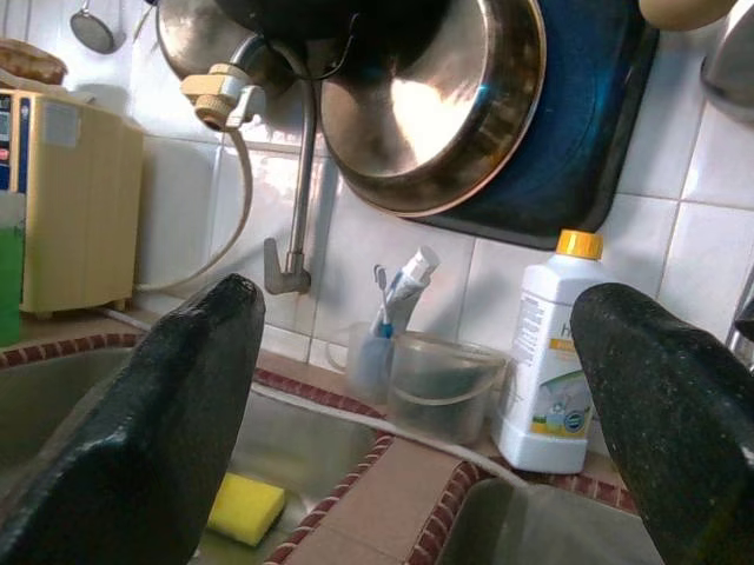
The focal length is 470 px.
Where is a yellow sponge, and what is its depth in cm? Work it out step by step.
Position in the image: (247, 506)
Edge pixels: (235, 538), (258, 481)
Apparent span = sqrt((258 - 235)^2 + (538 - 481)^2) = 61 px
Real span: about 6.3 cm
Distance = focal length * real span / apparent span = 470 * 6.3 / 61 = 48.5 cm
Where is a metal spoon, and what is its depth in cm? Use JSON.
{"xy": [90, 30], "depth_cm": 71.4}
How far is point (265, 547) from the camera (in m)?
0.484
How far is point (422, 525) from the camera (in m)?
0.327
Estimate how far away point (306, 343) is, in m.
0.616
